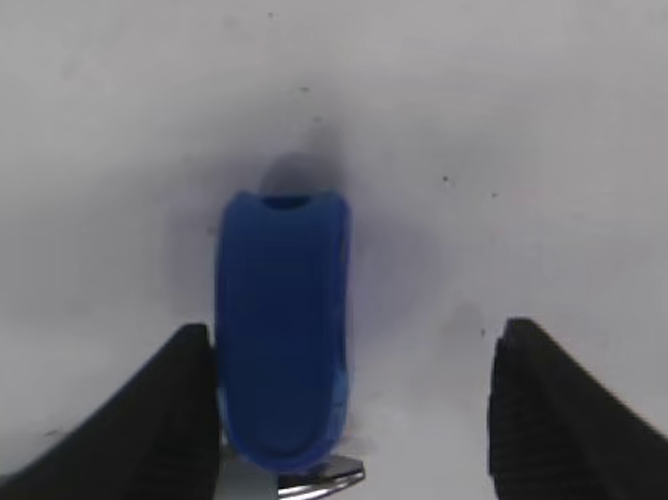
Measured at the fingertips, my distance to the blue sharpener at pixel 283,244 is 0.9 inches.
